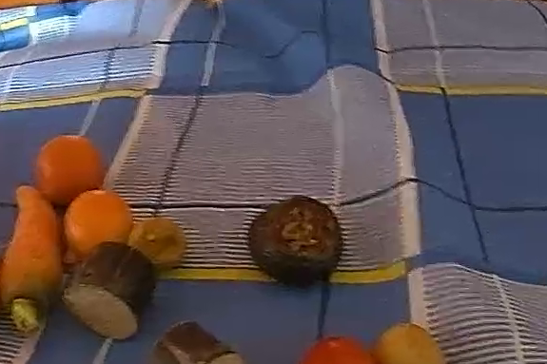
Input: Starting at the carrot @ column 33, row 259 in the picture, which direction, left or right, leads horizontally to the dark round fruit @ column 293, row 238?
1) left
2) right
Output: 2)
Input: Plotting raw top-origin pixel (x, y) centers on a standard y-up chart, which point sits nearer the chart's top, the carrot or the yellow fruit @ column 409, row 357?
1) the yellow fruit
2) the carrot
Output: 1)
Input: Along the camera's left-right direction, which way would the yellow fruit @ column 409, row 357 have to move to get closer to the carrot: left or right?
1) left
2) right
Output: 1)
Input: In the horizontal range covered by the yellow fruit @ column 409, row 357 and the dark round fruit @ column 293, row 238, is the dark round fruit @ column 293, row 238 at the left or right end?
1) left
2) right
Output: 1)
Input: With y growing downward, would a filter keeping objects whose y is greater than the y of the yellow fruit @ column 409, row 357 keep the carrot?
1) yes
2) no
Output: 2)
